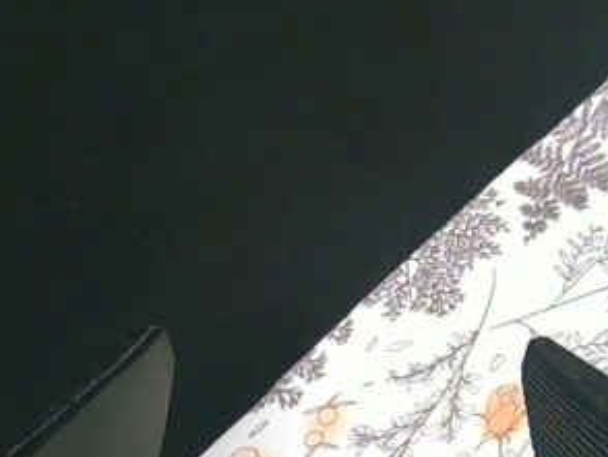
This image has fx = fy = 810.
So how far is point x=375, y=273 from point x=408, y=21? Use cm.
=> approximately 7.8cm
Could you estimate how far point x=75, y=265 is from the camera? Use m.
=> approximately 0.230m
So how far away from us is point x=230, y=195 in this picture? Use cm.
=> approximately 23.8cm
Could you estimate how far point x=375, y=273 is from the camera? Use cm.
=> approximately 25.7cm
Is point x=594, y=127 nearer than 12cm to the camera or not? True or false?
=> false
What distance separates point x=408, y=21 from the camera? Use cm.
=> approximately 23.9cm
